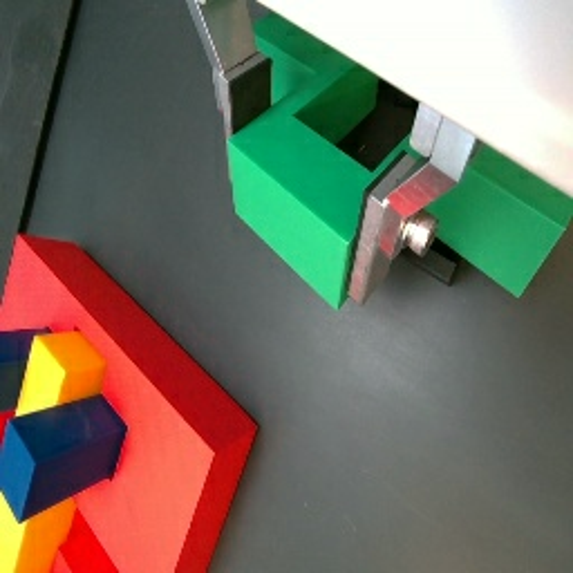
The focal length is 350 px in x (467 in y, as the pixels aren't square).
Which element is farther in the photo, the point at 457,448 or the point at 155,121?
the point at 155,121

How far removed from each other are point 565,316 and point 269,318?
0.164 meters

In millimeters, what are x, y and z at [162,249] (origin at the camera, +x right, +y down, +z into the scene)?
(-97, -24, 289)

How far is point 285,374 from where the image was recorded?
0.237 metres

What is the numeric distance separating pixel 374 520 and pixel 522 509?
0.251ft

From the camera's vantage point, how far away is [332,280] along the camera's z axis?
14.0cm

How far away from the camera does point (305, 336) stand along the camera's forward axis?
23.1cm

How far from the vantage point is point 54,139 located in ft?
1.180

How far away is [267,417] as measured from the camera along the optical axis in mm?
242

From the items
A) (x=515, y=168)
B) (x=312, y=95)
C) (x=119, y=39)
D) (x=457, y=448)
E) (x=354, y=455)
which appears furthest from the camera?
(x=119, y=39)

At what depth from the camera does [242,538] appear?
0.817 feet

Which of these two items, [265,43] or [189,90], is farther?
[189,90]

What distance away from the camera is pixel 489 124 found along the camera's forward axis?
0.065 metres

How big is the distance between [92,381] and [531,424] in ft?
0.851

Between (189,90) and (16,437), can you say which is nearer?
(16,437)

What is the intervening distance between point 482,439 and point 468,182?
0.106 meters

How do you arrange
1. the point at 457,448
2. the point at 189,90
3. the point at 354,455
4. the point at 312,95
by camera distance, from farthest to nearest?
the point at 189,90, the point at 354,455, the point at 457,448, the point at 312,95

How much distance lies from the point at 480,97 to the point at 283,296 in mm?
181

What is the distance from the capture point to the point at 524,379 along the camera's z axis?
0.177m

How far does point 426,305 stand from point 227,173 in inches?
6.13

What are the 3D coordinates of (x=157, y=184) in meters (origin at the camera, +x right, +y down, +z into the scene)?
(-0.103, -0.066, 0.294)

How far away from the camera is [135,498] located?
0.223m

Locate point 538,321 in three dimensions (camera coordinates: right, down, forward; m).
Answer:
(0.131, 0.012, 0.175)
